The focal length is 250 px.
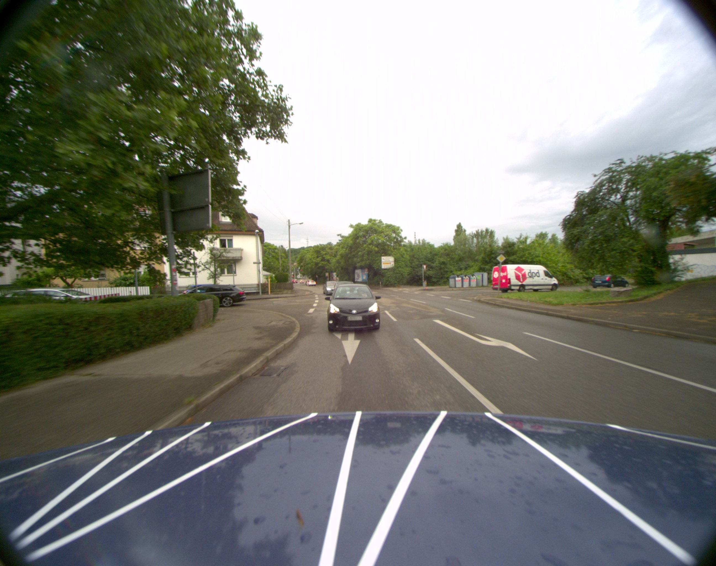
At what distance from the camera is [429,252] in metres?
46.7

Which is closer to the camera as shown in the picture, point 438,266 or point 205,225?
point 205,225

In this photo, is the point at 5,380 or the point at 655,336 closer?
the point at 5,380

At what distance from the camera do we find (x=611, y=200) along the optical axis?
1509cm

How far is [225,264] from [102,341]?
24.7m

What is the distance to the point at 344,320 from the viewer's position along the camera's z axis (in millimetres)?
7386

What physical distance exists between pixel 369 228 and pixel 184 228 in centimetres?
3423

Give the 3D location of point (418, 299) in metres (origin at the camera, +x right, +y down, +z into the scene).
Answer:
(4.73, 1.09, 20.08)

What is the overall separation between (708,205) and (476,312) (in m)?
7.57

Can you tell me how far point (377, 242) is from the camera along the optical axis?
145 feet

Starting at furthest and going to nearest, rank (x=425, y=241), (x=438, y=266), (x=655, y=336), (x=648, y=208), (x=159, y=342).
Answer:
(x=425, y=241), (x=438, y=266), (x=648, y=208), (x=655, y=336), (x=159, y=342)

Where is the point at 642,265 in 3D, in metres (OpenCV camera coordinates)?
(16.03, -1.13, 14.25)

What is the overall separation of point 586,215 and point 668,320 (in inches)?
374

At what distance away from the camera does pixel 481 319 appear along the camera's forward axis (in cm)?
1049

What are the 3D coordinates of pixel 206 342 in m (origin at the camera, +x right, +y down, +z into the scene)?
(-4.17, 1.54, 6.85)

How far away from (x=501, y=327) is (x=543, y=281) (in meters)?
19.2

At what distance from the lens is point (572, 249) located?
628 inches

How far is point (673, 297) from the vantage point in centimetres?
1080

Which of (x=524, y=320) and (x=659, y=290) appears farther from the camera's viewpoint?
(x=659, y=290)

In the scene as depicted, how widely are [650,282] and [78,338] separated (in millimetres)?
22314

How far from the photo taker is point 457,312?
41.3 feet

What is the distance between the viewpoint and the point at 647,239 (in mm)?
13423

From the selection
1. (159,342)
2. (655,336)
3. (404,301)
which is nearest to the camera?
(159,342)
